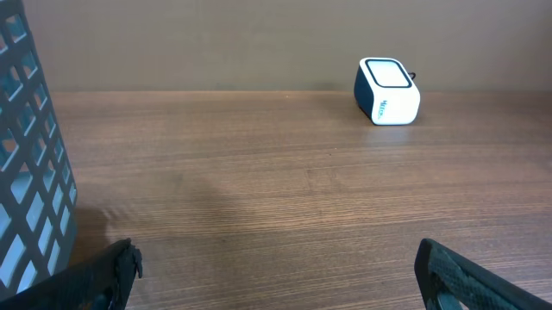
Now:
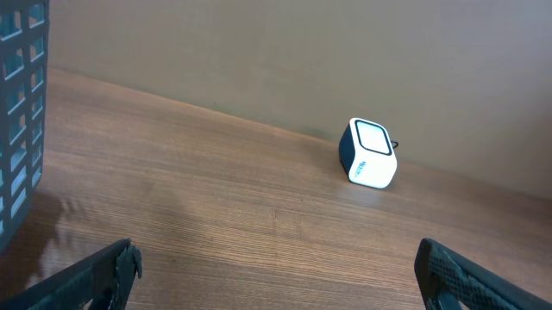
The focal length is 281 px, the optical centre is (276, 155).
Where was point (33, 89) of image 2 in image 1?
[40, 108]
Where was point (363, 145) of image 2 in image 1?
[380, 83]
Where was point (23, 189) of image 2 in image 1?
[65, 207]
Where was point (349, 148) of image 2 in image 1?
[366, 91]
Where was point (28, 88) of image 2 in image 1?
[35, 107]
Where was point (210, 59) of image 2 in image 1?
[200, 39]
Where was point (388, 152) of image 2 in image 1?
[408, 85]
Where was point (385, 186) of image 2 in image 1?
[412, 120]
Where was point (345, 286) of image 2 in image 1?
[397, 226]
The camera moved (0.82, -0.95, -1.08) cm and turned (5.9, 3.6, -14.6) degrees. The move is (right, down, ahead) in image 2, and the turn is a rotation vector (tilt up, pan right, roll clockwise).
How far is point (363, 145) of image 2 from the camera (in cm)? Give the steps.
Match in image 1: (380, 83)
Lens distortion: small
With the camera's turn undone = (380, 83) rotated by (-5.9, -3.6, 14.6) degrees = (370, 139)
Disparity in x = 370 - 363 = 7 px, too small to triangulate
Estimated depth ~ 52.0 cm
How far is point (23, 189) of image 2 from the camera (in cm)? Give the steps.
Match in image 1: (65, 207)
Lens distortion: small
With the camera's turn undone = (65, 207) rotated by (-5.9, -3.6, 14.6) degrees = (22, 179)
Disparity in y = 179 - 189 = -10 px
Pixels from centre = 179 - 155 = 24 px
Depth = (focal length * move down - pixels from centre * move ahead) / disparity = (281 * (-0.95) - 24 * (-1.08)) / (-10) = (-266.95 - (-25.92)) / (-10) = -241.03 / (-10) = 24.1 cm
